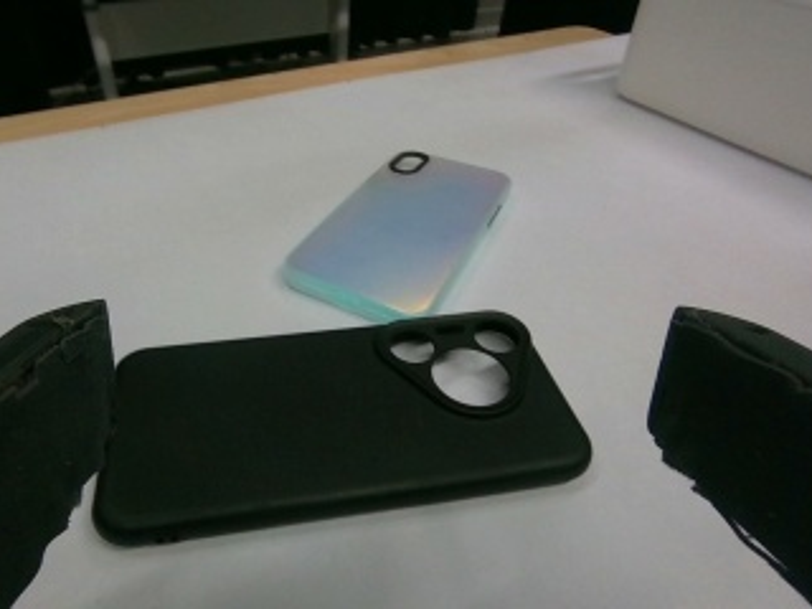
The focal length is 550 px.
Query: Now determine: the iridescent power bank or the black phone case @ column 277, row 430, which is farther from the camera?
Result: the iridescent power bank
